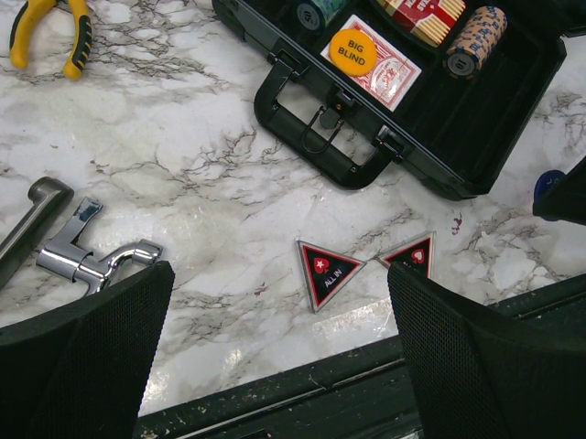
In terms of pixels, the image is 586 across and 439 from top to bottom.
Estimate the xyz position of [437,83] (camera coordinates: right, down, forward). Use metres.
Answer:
(0.153, -0.152, 0.386)

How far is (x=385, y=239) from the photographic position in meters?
0.362

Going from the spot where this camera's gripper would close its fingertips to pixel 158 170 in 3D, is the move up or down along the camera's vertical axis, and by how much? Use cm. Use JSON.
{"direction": "up", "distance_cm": 6.7}

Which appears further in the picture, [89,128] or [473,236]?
[473,236]

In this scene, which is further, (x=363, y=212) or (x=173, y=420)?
(x=363, y=212)

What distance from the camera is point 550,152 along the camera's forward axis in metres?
0.422

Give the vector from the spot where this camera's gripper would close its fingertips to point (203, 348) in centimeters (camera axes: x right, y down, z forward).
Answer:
(-7.4, 9.0, 16.2)

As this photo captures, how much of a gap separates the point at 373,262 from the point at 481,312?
0.871 feet

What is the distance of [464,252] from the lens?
37.9 centimetres

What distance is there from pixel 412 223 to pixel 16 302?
36.2cm

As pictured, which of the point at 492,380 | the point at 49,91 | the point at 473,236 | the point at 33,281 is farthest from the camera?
the point at 473,236

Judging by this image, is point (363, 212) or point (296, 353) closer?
point (296, 353)

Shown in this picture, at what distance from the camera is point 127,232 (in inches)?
12.22

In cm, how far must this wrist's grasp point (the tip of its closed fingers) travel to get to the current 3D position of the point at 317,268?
19.0

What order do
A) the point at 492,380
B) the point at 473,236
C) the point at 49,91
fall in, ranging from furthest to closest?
the point at 473,236 → the point at 49,91 → the point at 492,380

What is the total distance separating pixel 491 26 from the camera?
0.366 metres

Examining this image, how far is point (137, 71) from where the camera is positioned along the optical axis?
33.0 centimetres

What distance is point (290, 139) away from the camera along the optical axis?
1.102 ft

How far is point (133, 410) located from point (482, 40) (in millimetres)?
425

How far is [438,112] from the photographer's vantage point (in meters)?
0.380

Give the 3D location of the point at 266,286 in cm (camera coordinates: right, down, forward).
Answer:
(-2.7, 5.8, 33.0)

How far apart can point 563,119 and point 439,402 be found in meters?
0.475

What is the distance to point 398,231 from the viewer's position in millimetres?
366

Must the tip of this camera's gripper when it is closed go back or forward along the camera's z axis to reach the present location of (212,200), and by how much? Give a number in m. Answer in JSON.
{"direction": "forward", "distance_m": 0.181}

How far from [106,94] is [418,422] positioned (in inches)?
16.73

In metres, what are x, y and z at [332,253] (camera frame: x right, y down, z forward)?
(0.035, 0.028, 0.341)

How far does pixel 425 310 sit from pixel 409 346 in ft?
0.073
